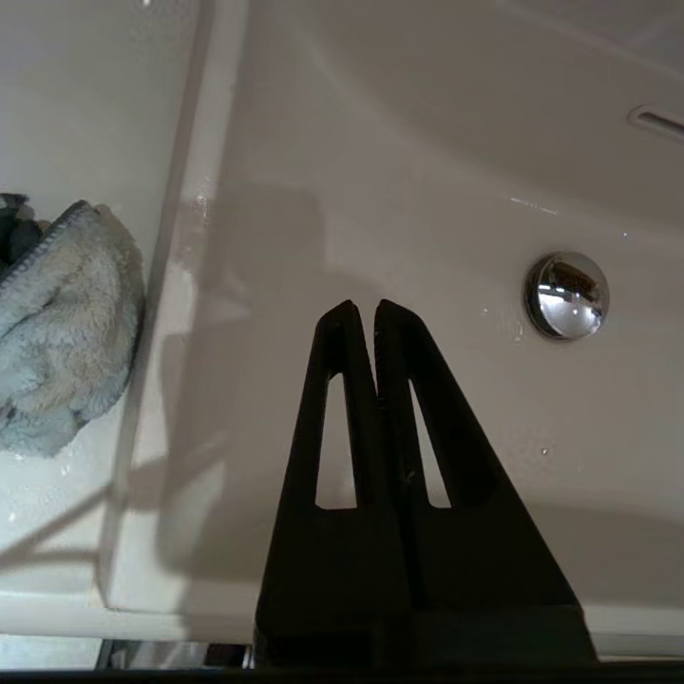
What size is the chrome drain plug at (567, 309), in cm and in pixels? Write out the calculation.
Real size ≈ 6.5 cm
Edges: (567, 252), (567, 340)
Apparent size = 340 - 252 = 88 px
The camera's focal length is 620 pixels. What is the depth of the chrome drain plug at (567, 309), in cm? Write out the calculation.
Depth = focal length × real size / apparent size = 620 × 6.5 / 88 = 45.8 cm
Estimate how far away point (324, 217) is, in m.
0.39
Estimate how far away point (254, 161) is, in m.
0.35
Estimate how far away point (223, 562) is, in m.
0.28
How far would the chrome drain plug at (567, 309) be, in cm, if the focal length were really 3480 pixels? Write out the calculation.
Depth = focal length × real size / apparent size = 3480 × 6.5 / 88 = 257.0 cm
